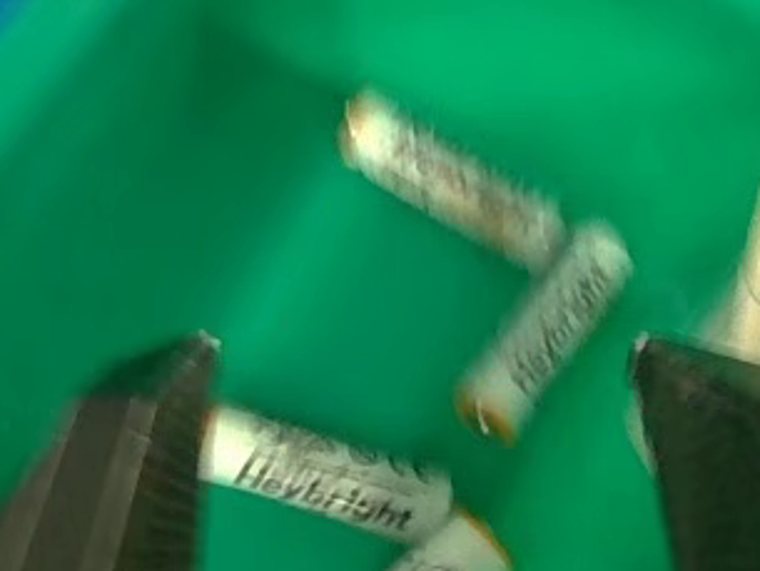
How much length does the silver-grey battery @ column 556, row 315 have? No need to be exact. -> 55 mm
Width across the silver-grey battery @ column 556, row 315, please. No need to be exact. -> 15 mm
